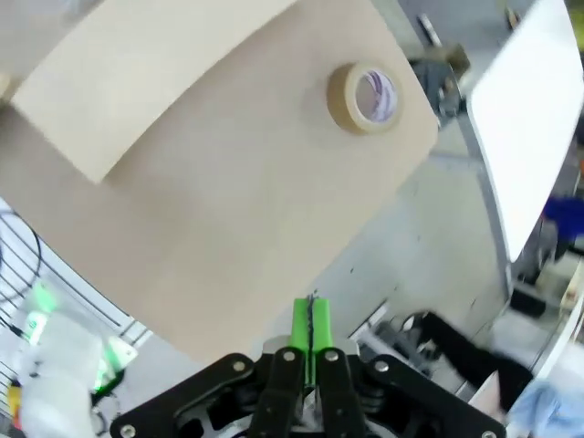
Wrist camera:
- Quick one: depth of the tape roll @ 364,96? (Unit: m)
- Around 0.477 m
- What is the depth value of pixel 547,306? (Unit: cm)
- Around 270.8 cm
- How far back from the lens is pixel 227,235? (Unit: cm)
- Around 43.9 cm
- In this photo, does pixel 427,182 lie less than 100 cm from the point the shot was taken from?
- Nope
